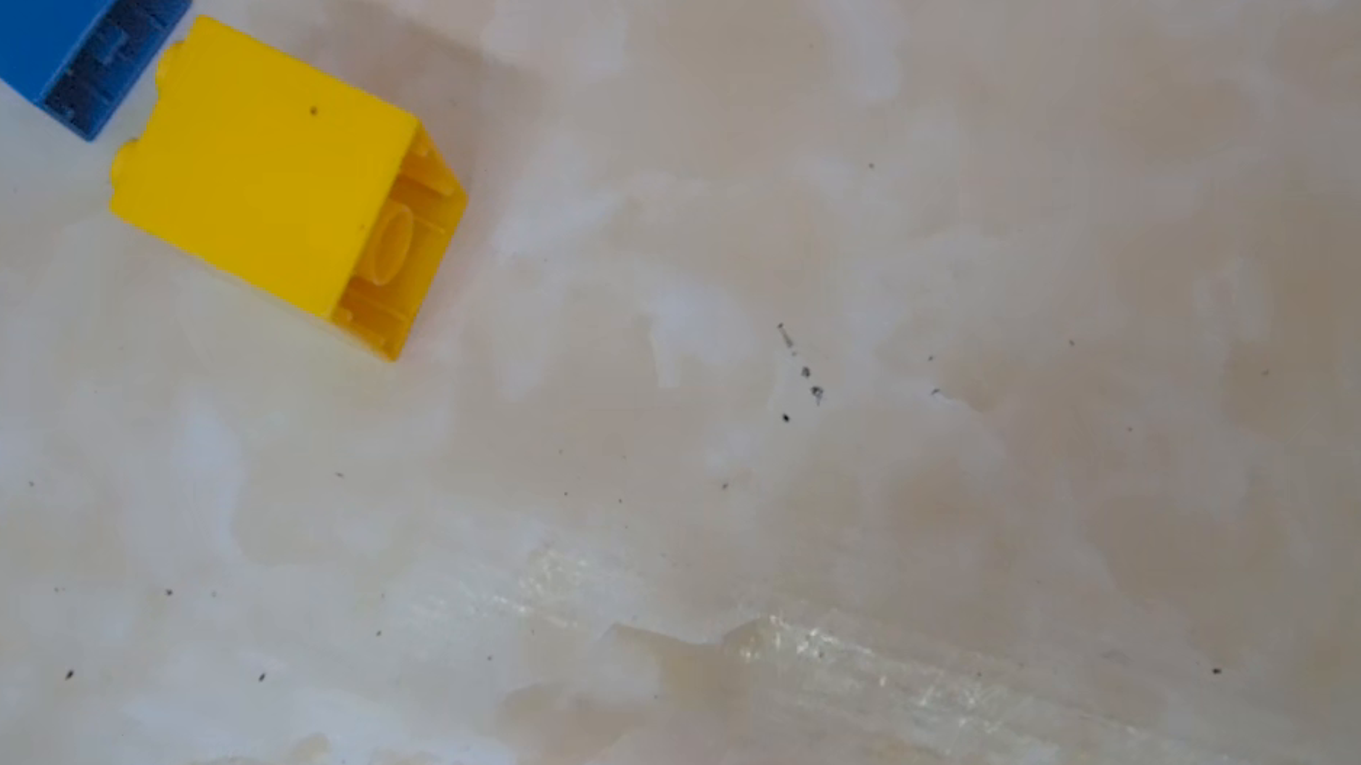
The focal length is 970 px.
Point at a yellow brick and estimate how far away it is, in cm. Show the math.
Pixel: (280, 170)
Endpoints: (243, 278), (341, 82)
Size in pixels = √((341 - 243)² + (278 - 82)²) = 219 px
Physical size ≈ 3.2 cm
Distance = focal length × physical size / size in pixels = 970 × 3.2 / 219 = 14.2 cm
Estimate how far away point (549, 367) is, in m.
0.176
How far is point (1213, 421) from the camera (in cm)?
17.2
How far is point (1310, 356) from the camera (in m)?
0.172
